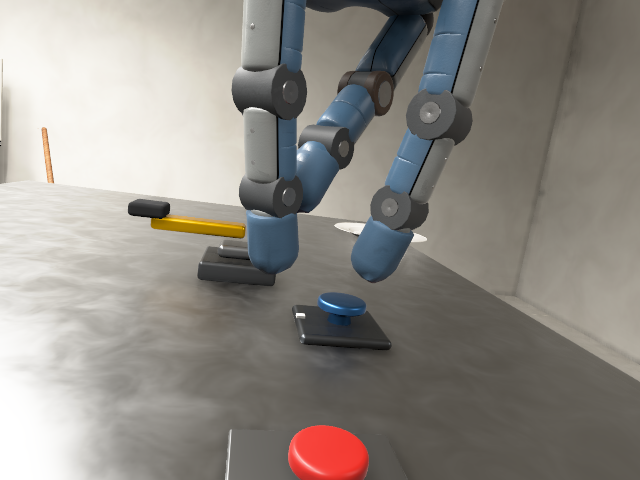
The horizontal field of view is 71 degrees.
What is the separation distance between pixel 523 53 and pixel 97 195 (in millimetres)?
3998

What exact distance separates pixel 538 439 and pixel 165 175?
12.402 ft

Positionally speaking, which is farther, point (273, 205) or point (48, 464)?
point (48, 464)

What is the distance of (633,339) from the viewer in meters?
3.113

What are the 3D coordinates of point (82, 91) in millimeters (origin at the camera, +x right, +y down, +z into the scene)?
(-1887, -1180, 3540)

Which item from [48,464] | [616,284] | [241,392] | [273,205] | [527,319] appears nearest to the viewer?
[273,205]

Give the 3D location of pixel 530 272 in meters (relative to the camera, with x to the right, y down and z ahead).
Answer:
(2.026, 0.313, 4.288)

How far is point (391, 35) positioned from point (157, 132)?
3796 millimetres

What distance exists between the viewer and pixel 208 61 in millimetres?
3636

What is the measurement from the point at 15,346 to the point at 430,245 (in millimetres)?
4081

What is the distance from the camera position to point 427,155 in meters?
0.182

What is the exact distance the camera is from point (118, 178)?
370.6 cm

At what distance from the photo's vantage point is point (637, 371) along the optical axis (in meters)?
2.916

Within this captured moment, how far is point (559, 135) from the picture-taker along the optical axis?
13.451 ft

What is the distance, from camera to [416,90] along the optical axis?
12.912ft

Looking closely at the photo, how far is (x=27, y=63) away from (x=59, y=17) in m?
0.433

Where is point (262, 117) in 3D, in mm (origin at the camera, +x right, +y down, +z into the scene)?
(-22, -47, 171)

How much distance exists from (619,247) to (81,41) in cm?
439.2

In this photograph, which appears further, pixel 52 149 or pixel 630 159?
pixel 52 149

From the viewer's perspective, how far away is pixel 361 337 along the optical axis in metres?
0.470

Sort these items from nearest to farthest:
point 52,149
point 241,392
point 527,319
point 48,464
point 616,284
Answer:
point 48,464 < point 241,392 < point 527,319 < point 616,284 < point 52,149

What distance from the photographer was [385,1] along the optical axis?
8.79 inches
